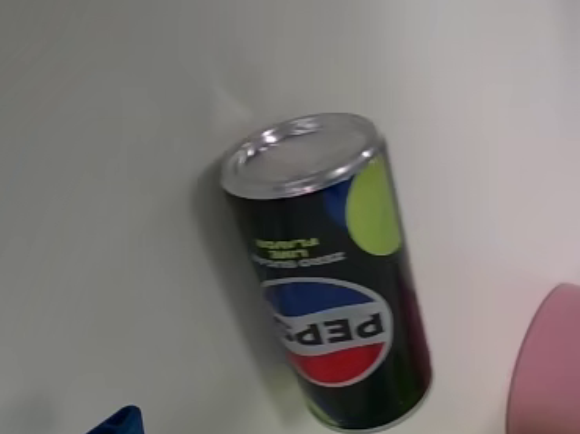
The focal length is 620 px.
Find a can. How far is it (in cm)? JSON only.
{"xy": [328, 271], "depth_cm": 18.4}
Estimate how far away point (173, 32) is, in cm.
17.8
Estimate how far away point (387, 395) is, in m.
0.22
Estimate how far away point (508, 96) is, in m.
0.36
